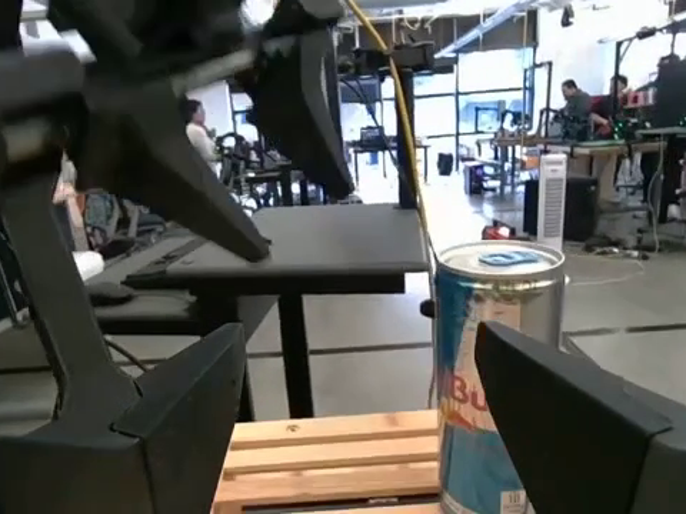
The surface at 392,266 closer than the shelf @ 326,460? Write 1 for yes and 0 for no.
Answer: 0
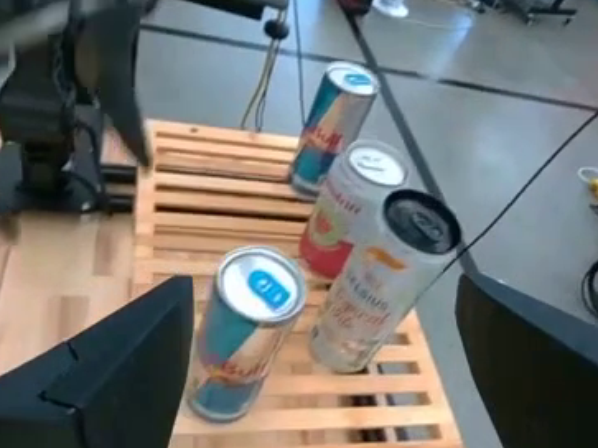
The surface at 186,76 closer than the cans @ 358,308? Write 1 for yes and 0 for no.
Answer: 0
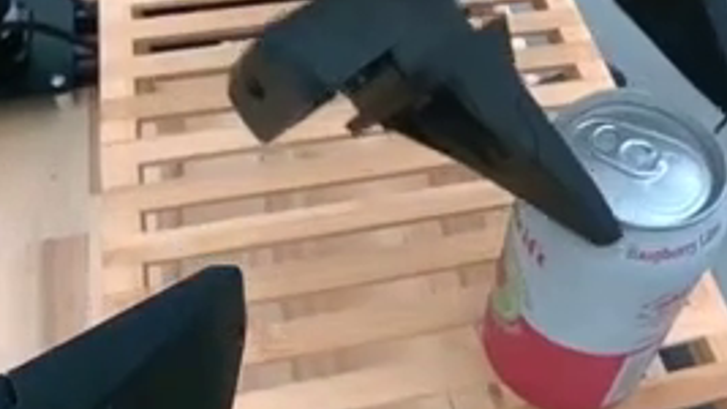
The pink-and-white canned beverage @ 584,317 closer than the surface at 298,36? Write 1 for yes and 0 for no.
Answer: 0
